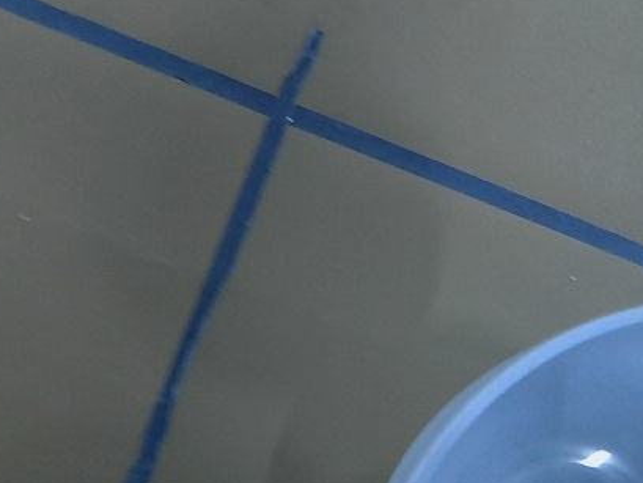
Q: What depth does the camera see the spot at pixel (346, 350) at?
A: It's 326 mm away.
Q: Next, the distance between the spot at pixel (527, 140) and the spot at pixel (255, 125).
A: ~128 mm
Q: Depth reading at the spot at pixel (255, 125)?
A: 324 mm from the camera.
Q: What distance separates the spot at pixel (563, 232) from the camera?
A: Close to 347 mm.
Q: I need the actual distance from the spot at pixel (346, 350) to the spot at pixel (483, 189), not the on-screen one.
A: Around 98 mm.
Q: What is the depth value of the spot at pixel (527, 140)?
A: Close to 346 mm.
Q: Estimate the camera's range to the spot at pixel (483, 189).
A: Looks like 341 mm.
Q: How far is the spot at pixel (450, 13) from where the picture was taken?
A: 343 mm from the camera.
